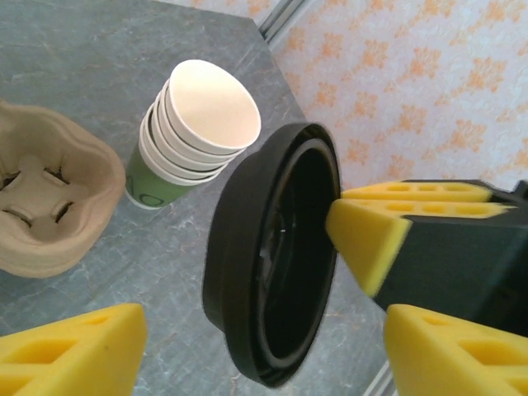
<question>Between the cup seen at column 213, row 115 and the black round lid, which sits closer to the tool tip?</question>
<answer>Looks like the black round lid.</answer>
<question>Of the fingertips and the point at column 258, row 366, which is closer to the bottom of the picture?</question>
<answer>The point at column 258, row 366 is nearer the bottom of the picture than the fingertips.</answer>
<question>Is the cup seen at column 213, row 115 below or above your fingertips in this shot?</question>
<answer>In the shot, the cup seen at column 213, row 115 is above the fingertips.</answer>
